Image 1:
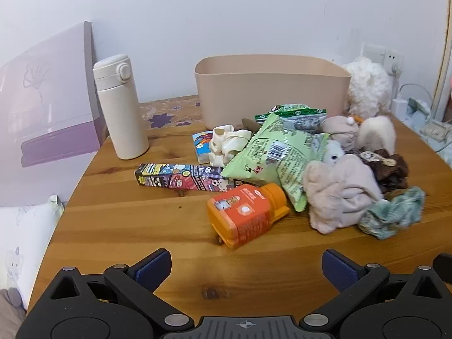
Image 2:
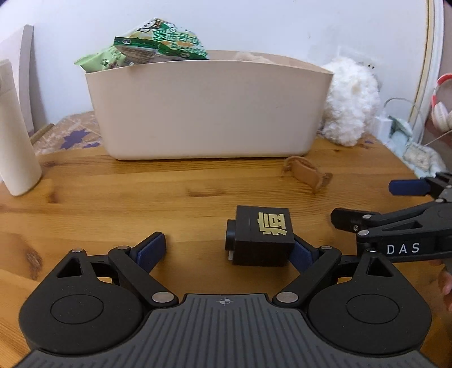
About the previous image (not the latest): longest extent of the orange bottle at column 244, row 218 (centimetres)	8.7
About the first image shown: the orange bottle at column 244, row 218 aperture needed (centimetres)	5.9
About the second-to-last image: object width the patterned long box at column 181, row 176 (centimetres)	3.4
